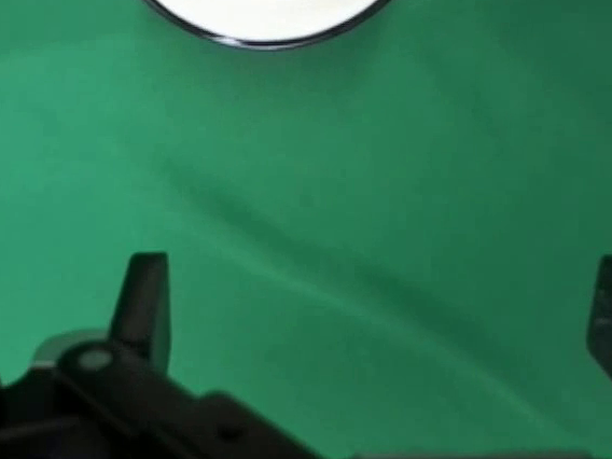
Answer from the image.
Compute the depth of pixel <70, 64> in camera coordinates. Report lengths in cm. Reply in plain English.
Close to 32.2 centimetres.
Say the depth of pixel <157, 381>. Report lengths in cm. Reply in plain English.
10.9 centimetres from the camera.
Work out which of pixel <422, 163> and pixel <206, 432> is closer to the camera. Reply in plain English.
Pixel <206, 432>, by the look of it.
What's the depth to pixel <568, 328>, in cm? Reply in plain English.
Maybe 38.8 centimetres.
